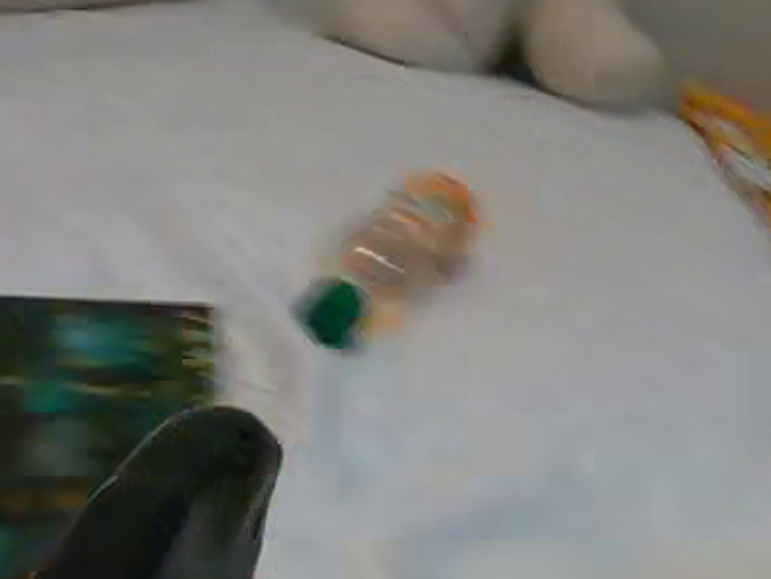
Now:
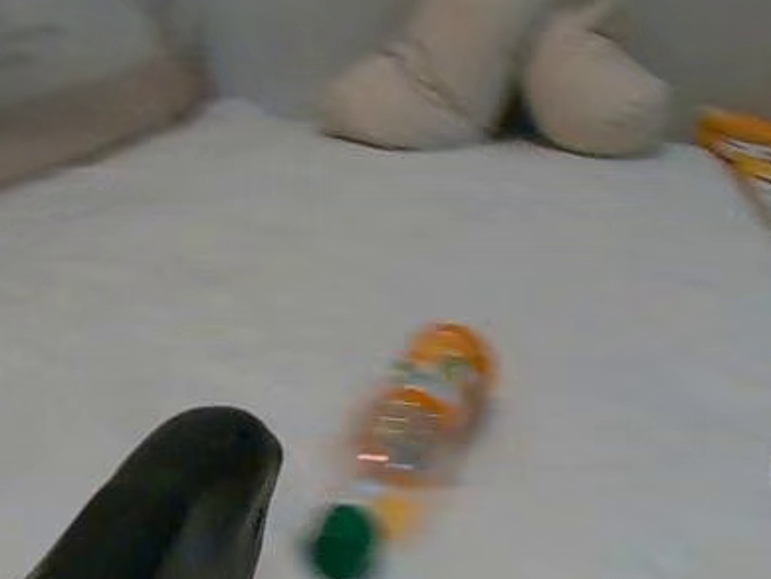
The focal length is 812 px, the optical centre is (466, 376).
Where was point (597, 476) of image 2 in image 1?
[557, 319]
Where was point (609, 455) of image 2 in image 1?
[569, 307]
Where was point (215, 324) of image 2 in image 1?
[217, 153]
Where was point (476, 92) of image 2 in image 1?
[479, 21]
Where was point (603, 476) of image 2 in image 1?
[563, 320]
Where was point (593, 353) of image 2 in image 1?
[563, 239]
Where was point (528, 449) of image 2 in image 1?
[499, 290]
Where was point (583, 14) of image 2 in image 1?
out of view
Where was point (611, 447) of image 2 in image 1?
[572, 302]
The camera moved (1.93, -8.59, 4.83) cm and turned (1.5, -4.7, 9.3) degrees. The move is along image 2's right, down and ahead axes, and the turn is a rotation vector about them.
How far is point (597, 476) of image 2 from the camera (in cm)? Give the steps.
Same point in image 1: (557, 319)
Lens distortion: small
Corrected for the turn = (557, 319) rotated by (-1.5, 4.7, -9.3) degrees = (616, 320)
Parallax in y = 320 − 476 = -156 px
Pixels from centre = 320 − 376 = -56 px
Depth = (focal length × move down − pixels from centre × move ahead) ÷ parallax = (812 × (-8.59) − (-56) × 4.83) ÷ (-156) = (-6975.08 − (-270.48)) ÷ (-156) = -6704.6 ÷ (-156) = 43.0 cm
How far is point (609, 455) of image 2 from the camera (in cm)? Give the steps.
Same point in image 1: (569, 307)
Lens distortion: small
Corrected for the turn = (569, 307) rotated by (-1.5, 4.7, -9.3) degrees = (626, 306)
Parallax in y = 306 − 455 = -149 px
Pixels from centre = 306 − 376 = -70 px
Depth = (focal length × move down − pixels from centre × move ahead) ÷ parallax = (812 × (-8.59) − (-70) × 4.83) ÷ (-149) = (-6975.08 − (-338.1)) ÷ (-149) = -6636.98 ÷ (-149) = 44.5 cm
